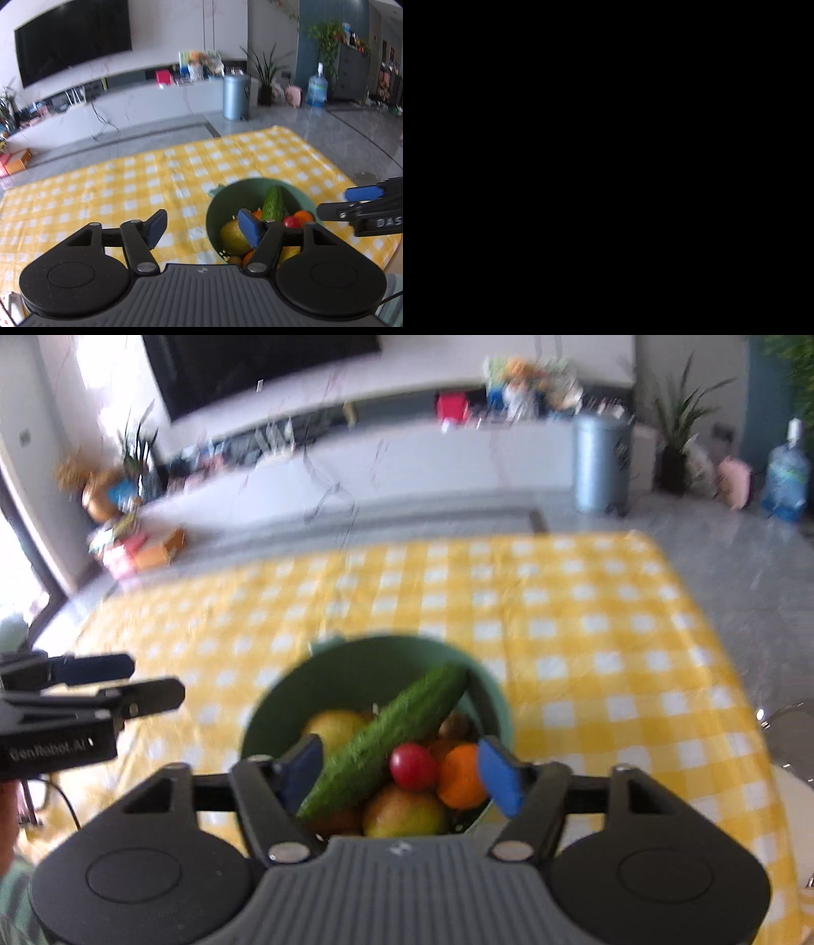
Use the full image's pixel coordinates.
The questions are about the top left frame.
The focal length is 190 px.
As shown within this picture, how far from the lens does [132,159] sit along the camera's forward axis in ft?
1.78

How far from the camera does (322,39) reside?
1673 mm

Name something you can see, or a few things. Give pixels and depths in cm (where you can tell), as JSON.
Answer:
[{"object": "large dark TV", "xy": [73, 40], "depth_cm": 106.7}, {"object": "grey tiled floor", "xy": [340, 131], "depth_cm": 155.3}, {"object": "long low white console", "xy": [121, 111], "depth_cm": 152.5}, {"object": "yellow checked cloth", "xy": [126, 181], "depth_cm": 47.0}, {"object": "water bottle", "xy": [317, 92]}, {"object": "grey pedal bin", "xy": [237, 97], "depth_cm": 153.1}]

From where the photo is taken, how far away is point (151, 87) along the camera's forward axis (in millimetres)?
1601

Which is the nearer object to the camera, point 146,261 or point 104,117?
point 146,261

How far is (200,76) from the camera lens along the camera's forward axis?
1.69 m

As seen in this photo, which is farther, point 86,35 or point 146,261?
point 86,35

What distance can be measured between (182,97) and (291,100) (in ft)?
4.34

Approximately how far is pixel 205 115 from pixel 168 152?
1.30 metres

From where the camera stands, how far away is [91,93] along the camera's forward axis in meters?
1.51

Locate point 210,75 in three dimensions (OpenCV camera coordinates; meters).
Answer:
(0.082, -0.939, 1.733)

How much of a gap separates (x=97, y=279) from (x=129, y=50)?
1.80 m

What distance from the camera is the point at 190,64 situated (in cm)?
161.9

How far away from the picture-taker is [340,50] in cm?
162.4

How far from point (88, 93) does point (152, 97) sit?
26.84 inches

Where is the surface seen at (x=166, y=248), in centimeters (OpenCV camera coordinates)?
(-6.6, 14.9, 32.4)

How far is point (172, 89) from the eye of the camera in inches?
61.76
